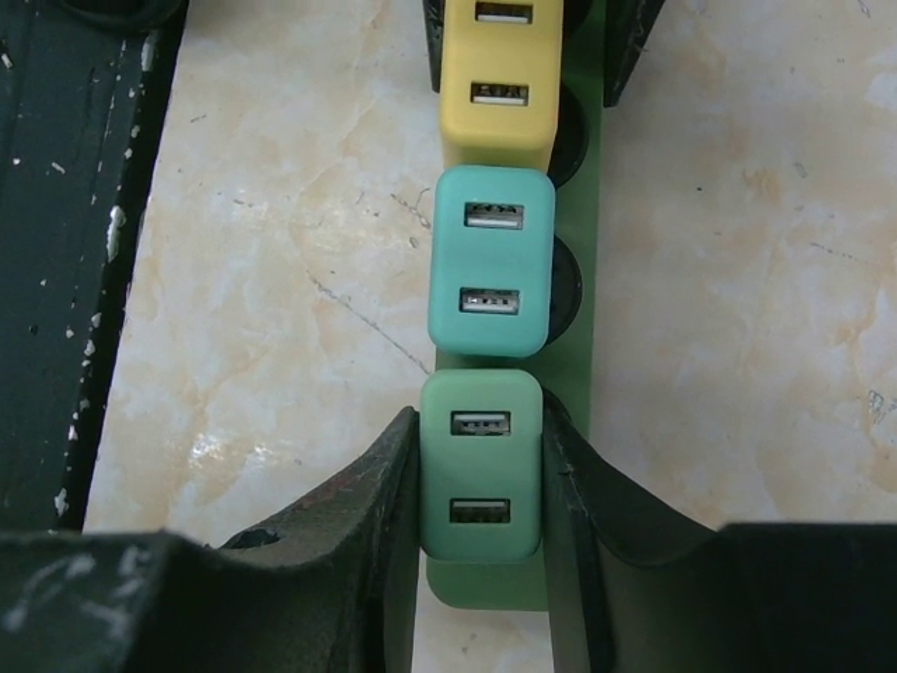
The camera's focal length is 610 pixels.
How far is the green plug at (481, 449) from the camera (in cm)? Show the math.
Physical size ~ 4.0 cm
Edges: (481, 369), (481, 564)
Size in pixels = 564 - 369 = 195 px
Distance = focal length * physical size / size in pixels = 610 * 4.0 / 195 = 12.5 cm
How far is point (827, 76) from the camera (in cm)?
21.1
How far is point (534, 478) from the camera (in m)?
0.123
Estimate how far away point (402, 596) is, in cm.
11.3
